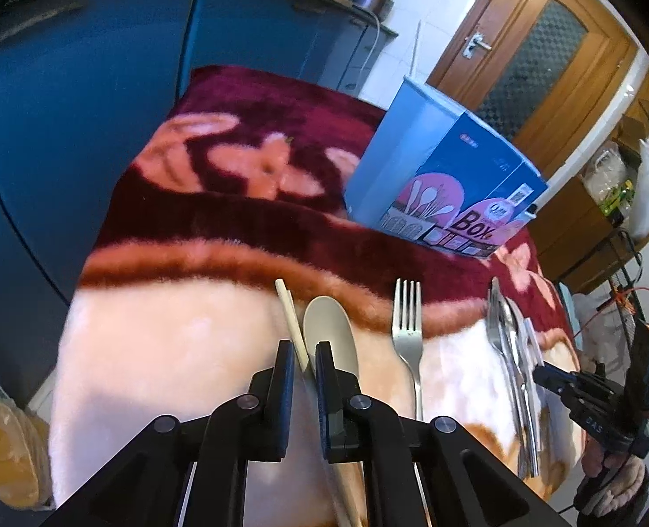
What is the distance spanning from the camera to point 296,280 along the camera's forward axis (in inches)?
6.17

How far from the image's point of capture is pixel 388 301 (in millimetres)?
174

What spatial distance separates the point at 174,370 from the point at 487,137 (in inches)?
8.76

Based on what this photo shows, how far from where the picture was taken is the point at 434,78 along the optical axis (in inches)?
43.39

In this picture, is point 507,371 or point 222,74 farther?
point 222,74

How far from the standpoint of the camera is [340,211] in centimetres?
22.7

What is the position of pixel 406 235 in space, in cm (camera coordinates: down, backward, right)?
(-2.4, -22.5, 7.0)

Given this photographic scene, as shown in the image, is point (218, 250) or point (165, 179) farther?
point (165, 179)

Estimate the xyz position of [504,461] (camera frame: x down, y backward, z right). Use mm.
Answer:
(148, -133, 144)

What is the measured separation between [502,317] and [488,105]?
4.625ft

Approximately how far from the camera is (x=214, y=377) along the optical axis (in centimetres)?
11.1

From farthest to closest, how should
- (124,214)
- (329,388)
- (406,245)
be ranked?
(406,245), (124,214), (329,388)

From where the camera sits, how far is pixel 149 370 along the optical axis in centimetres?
9.9

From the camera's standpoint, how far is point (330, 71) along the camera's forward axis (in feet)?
2.90

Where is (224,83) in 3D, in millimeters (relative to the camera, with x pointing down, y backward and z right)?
(-239, -284, -125)

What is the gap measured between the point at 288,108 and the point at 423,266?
239 millimetres

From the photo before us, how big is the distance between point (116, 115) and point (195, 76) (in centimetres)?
15.6

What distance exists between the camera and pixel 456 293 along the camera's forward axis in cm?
20.9

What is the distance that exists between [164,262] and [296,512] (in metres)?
0.15

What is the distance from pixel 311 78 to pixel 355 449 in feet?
3.39

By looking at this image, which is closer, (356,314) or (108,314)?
(108,314)

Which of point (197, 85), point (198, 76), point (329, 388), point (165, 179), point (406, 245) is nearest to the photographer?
point (329, 388)

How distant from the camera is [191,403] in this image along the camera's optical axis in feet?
0.33
